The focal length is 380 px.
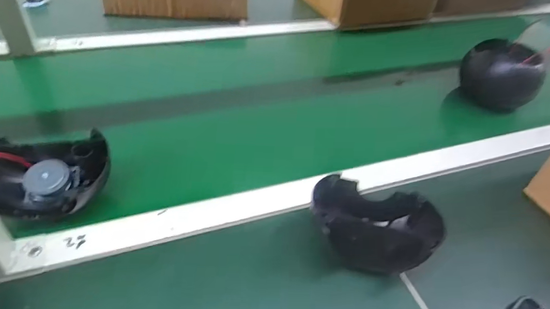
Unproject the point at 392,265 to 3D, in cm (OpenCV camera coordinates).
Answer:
(11.7, 11.0, 38.0)

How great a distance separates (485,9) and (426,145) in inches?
22.57

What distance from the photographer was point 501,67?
65.3cm

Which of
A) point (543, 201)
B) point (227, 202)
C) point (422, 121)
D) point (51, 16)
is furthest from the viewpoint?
point (51, 16)

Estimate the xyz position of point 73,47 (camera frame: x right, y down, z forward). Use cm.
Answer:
(-36.4, -19.3, 68.9)

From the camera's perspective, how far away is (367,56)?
2.673 feet

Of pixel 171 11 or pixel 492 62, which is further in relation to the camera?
pixel 171 11

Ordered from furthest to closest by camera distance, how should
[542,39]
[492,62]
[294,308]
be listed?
[542,39], [492,62], [294,308]

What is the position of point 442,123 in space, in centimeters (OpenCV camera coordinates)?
(32.7, -6.1, 74.6)

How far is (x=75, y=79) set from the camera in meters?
0.73

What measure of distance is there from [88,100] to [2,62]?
0.15m

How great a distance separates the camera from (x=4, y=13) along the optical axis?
61.1 centimetres

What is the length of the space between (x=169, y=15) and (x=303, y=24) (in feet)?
0.97

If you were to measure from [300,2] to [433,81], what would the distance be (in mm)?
414

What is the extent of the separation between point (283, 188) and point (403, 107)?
1.365ft

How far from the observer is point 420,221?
411 mm

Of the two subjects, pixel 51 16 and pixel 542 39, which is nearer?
pixel 51 16

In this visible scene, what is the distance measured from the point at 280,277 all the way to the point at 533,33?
1.61m

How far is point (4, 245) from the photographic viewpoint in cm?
37.4

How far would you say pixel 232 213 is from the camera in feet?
1.47

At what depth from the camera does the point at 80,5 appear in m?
0.87

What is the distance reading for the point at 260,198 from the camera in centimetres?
46.1

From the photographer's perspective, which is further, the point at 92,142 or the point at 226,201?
the point at 226,201
